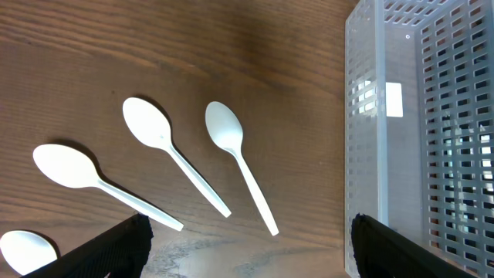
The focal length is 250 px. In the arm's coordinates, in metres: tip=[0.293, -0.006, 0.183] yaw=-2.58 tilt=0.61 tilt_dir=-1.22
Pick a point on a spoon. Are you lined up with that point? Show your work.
Spoon: at (65, 165)
Spot straight below the gripper: (223, 191)
Offset right in the picture ≈ -0.168 m
Offset up in the picture ≈ 0.028 m
Picture right, in the arm's axes = (cos(yaw), sin(yaw)) = (cos(-2.58), sin(-2.58)) = (-0.846, -0.533)
Picture up, in the arm's axes = (-sin(yaw), cos(yaw)) = (0.533, -0.846)
Move = offset right * picture right + offset up * picture up = -0.168 * (-0.846, -0.533) + 0.028 * (0.533, -0.846) = (0.157, 0.066) m
New position = tip + move = (0.293, -0.006) + (0.157, 0.066) = (0.450, 0.060) m
Length of the move = sqrt(0.157^2 + 0.066^2) = 0.170 m
Lined up (within 0.02 m)? 0.170 >= 0.02, so no
